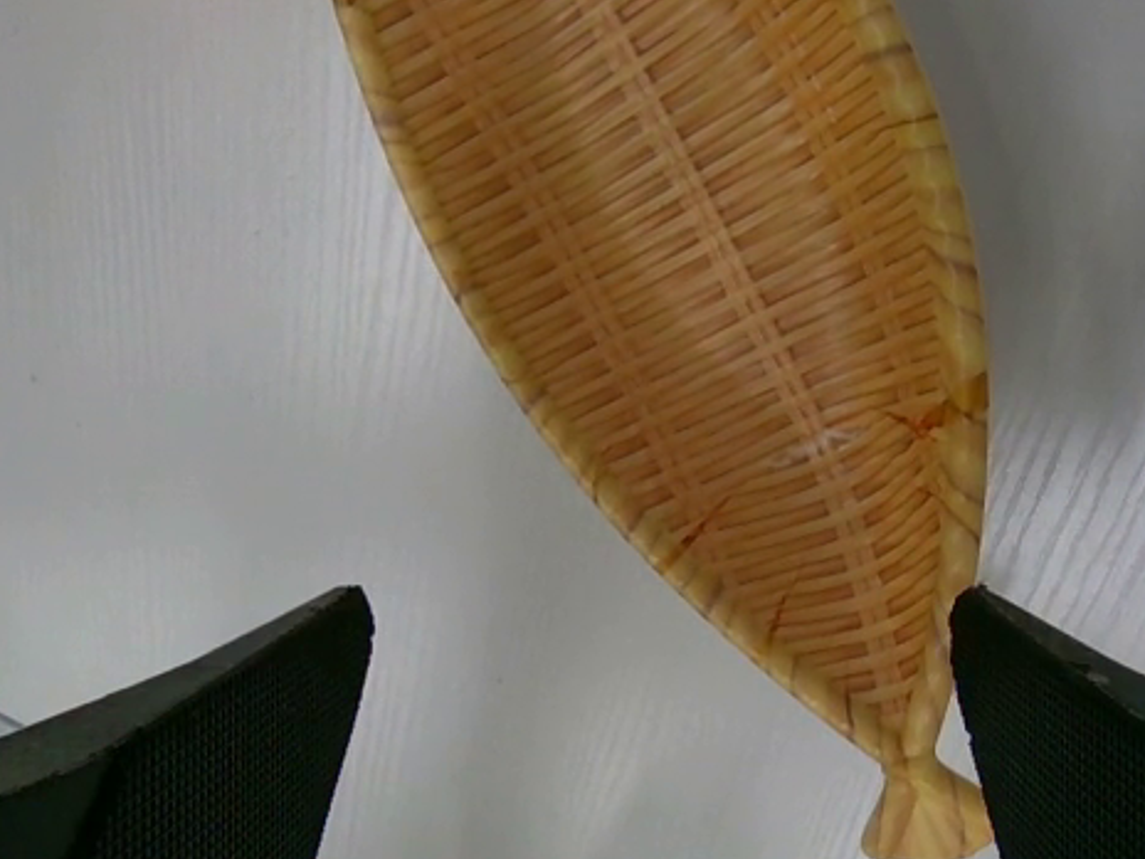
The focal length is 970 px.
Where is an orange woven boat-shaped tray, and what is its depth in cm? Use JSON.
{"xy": [655, 109], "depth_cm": 20.8}
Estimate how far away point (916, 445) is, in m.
0.196
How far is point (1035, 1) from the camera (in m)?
0.184
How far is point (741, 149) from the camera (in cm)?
20.5
